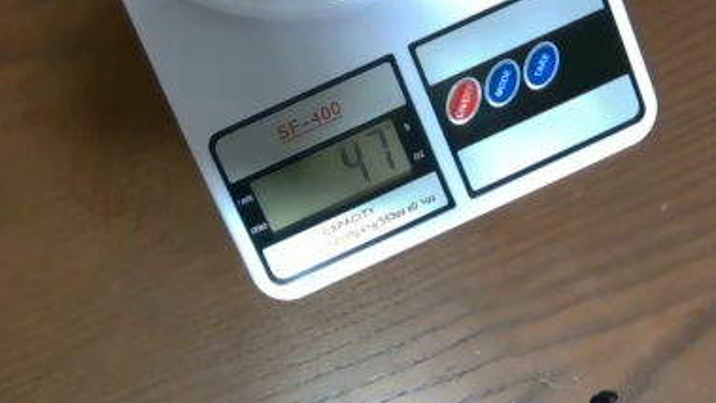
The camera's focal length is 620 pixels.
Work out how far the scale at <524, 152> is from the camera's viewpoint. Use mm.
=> 215 mm
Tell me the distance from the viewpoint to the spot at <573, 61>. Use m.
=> 0.214 m
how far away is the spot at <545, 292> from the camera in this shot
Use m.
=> 0.229 m
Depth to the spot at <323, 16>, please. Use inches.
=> 7.9 in
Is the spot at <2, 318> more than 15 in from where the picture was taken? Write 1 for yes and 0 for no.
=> 0
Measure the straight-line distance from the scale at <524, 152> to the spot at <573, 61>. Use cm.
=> 3.4 cm
